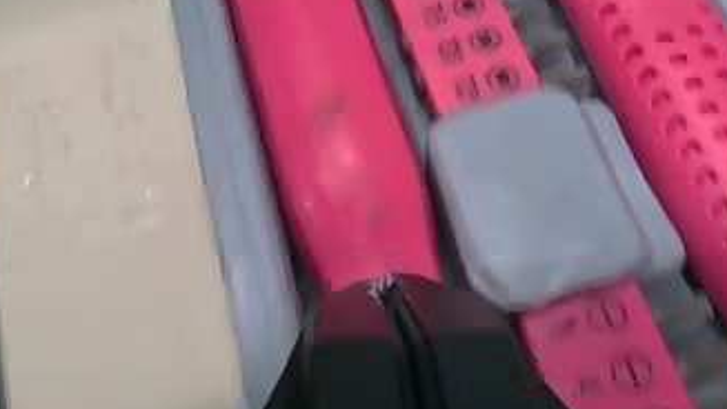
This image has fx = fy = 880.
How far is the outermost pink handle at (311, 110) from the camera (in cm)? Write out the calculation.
True size ~ 2.0 cm
Edges: (262, 127), (386, 86)
Size in pixels = sqrt((386 - 262)**2 + (127 - 86)**2) = 131 px
Depth = focal length * true size / size in pixels = 880 * 2.0 / 131 = 13.4 cm
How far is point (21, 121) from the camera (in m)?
0.162
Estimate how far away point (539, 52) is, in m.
0.141
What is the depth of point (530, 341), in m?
0.111
